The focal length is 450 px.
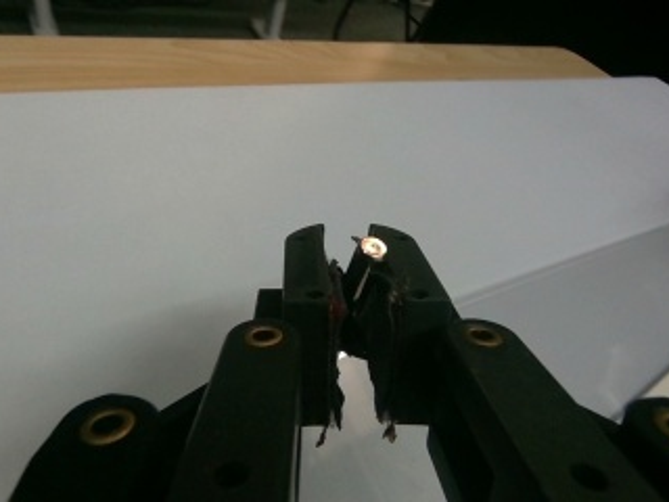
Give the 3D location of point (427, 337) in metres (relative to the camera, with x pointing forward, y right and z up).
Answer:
(0.078, 0.016, -0.015)

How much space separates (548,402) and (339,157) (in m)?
0.18

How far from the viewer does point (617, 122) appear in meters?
0.37

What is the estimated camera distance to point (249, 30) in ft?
5.75

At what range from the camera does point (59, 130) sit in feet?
0.58

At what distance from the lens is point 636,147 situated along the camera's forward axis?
0.35 meters

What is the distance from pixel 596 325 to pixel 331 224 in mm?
119

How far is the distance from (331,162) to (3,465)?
169 mm

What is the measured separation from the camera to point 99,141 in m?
0.18

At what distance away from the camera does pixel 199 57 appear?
28.7cm

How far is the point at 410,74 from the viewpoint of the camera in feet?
1.21

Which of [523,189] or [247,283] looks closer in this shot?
[247,283]

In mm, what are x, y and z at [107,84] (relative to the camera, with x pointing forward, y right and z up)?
(239, -125, 92)

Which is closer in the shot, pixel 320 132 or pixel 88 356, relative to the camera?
pixel 88 356

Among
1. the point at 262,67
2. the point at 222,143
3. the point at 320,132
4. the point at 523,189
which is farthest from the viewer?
the point at 262,67

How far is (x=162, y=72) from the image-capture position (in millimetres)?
262

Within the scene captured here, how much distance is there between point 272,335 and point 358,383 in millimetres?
66
